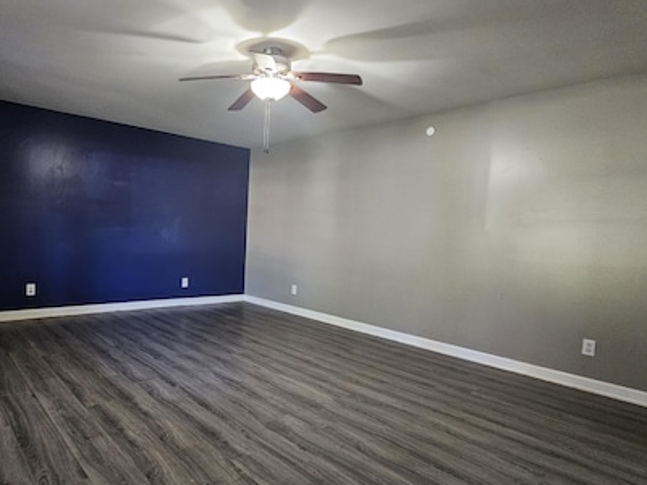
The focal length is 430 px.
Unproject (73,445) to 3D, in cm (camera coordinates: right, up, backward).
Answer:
(-130, -106, -201)

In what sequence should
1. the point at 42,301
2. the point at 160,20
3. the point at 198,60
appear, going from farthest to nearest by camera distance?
the point at 42,301 → the point at 198,60 → the point at 160,20

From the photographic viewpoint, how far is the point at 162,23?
249cm

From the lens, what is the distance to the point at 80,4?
2.24 metres

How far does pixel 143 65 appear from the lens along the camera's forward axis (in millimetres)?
3142

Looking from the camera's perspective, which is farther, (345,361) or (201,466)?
(345,361)

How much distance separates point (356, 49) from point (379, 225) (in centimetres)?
236

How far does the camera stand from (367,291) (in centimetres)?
510

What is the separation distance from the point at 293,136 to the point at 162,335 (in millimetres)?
3087

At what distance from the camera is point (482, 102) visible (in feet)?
14.0

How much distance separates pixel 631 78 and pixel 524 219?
1216mm

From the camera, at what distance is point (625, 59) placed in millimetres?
3280

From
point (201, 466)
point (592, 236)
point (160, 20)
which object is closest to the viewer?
point (201, 466)

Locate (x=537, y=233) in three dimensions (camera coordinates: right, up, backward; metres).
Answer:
(1.76, 0.07, -4.02)

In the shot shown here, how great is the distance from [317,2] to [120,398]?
268 centimetres

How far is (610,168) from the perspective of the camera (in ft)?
12.1

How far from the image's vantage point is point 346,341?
4.63 m

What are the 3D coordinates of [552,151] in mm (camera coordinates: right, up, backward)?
(1829, 748, -3943)

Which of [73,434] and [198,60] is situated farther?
[198,60]

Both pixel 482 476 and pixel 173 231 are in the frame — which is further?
pixel 173 231

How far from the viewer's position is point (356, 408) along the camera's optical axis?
2904 millimetres

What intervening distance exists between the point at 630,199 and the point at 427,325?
194cm

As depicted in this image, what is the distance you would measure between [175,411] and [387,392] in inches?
61.3
